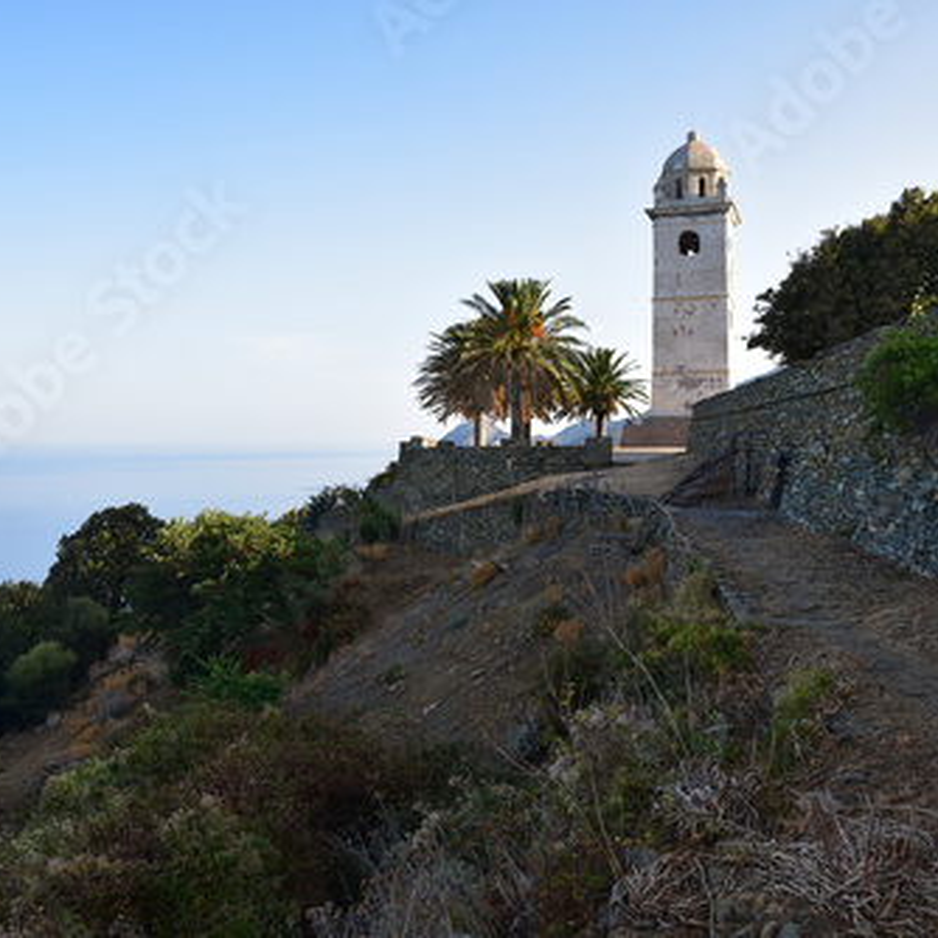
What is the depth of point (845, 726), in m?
5.23
